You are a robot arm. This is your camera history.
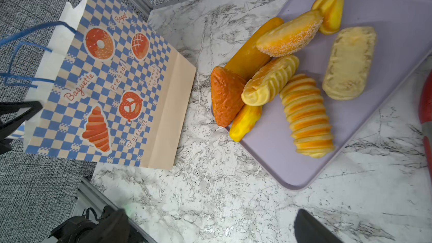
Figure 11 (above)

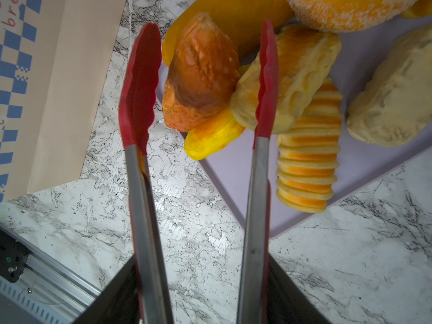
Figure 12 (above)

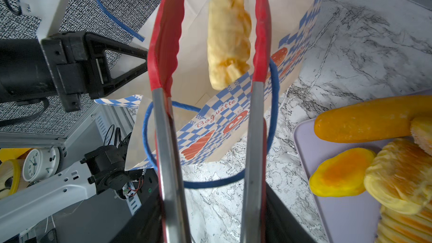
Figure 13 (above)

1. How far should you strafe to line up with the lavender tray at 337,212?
right: 9.5 inches
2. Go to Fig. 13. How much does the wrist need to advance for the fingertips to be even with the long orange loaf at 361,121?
around 6.7 inches
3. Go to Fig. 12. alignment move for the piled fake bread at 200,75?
right: 0.0 inches; up: 3.0 inches
